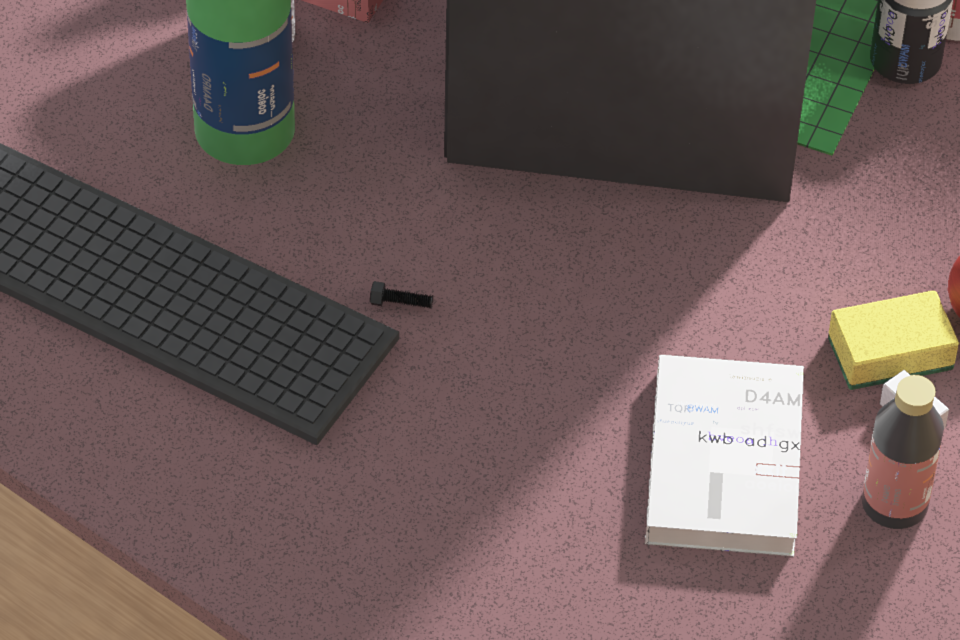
the keyboard at (182, 301) depth value (m) = 2.98
the bottle at (903, 456) z-depth (m) = 2.80
the sponge at (892, 339) to the surface at (678, 388) straight line (m) = 0.18
the bolt at (397, 296) to the keyboard at (182, 301) dist (m) = 0.18
lens-to-bolt at (397, 296) distance (m) = 3.00
the surface at (275, 332) distance from lens (m) = 2.97
